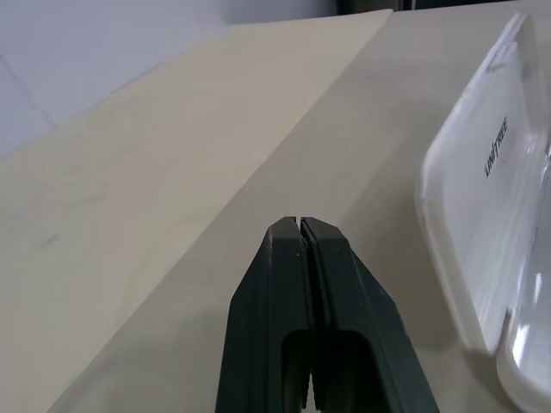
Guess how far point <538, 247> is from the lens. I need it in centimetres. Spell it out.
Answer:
Seventeen centimetres.
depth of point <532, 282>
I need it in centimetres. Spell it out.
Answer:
Sixteen centimetres.
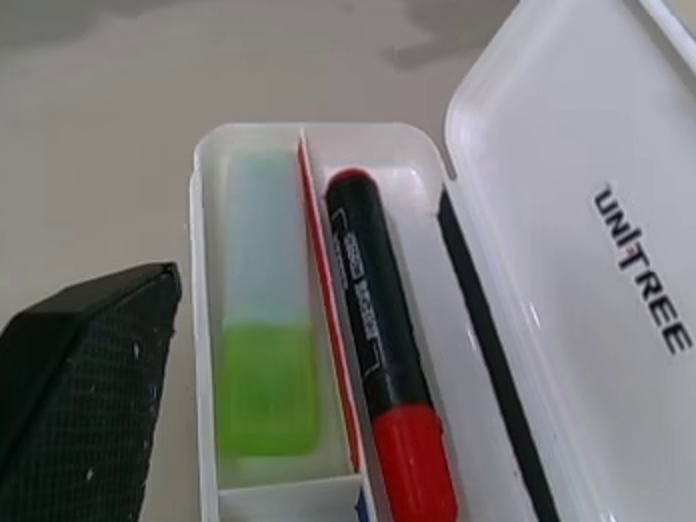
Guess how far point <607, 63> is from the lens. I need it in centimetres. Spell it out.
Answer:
Twenty-one centimetres.
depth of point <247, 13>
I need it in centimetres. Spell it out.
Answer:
Thirty-seven centimetres.
